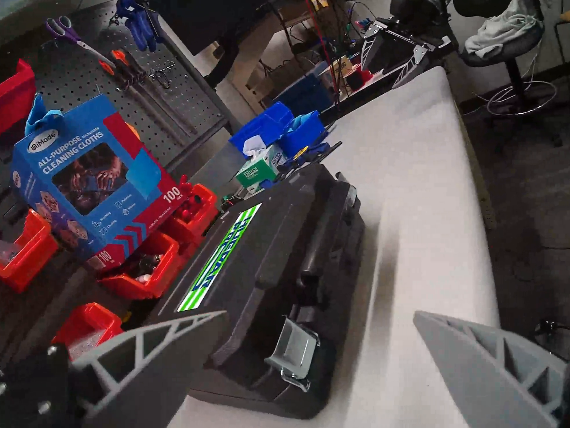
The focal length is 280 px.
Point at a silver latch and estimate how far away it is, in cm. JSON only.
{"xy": [297, 343], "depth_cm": 20.0}
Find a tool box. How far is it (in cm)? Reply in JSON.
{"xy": [277, 263], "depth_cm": 23.0}
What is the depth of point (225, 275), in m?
0.257
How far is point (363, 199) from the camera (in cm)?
43.7
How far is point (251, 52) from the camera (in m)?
1.014
